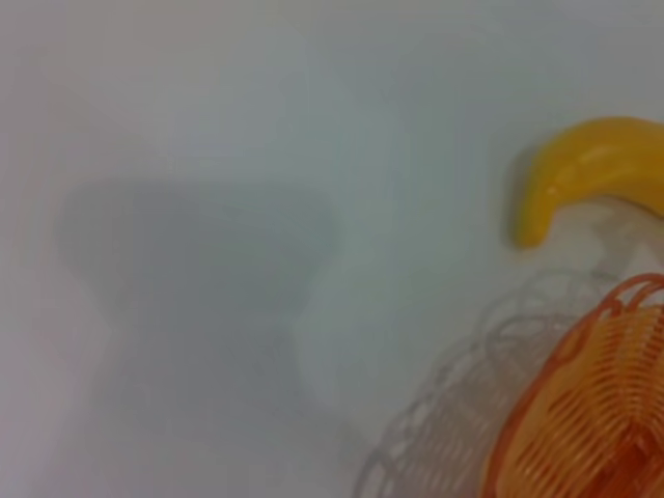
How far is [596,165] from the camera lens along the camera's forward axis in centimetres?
33.1

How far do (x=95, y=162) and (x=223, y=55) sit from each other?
9.5cm

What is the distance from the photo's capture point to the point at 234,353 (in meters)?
0.260

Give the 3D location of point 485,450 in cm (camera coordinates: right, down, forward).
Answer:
(6.8, 8.5, 27.2)

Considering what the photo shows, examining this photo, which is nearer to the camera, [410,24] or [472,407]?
[472,407]

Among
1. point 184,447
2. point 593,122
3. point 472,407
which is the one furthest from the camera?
point 593,122

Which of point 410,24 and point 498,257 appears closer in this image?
point 498,257

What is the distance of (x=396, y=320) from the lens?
29.0cm

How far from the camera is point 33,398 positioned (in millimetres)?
229

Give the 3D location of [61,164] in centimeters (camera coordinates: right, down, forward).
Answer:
(-11.4, -3.8, 27.5)

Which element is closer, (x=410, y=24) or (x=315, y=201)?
(x=315, y=201)

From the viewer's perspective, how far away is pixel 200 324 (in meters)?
0.261

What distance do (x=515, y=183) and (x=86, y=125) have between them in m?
0.224

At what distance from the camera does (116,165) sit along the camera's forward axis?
0.929 feet

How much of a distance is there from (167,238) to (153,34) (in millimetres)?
117

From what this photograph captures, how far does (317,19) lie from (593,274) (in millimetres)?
209

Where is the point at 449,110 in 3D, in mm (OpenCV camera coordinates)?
(72, -82, 366)

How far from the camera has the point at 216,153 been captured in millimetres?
303

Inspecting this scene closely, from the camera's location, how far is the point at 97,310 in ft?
0.822

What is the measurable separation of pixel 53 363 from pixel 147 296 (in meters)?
0.043

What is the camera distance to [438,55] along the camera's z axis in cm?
38.5

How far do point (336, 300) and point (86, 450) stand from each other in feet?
0.387

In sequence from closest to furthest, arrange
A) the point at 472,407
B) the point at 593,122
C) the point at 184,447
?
the point at 184,447, the point at 472,407, the point at 593,122
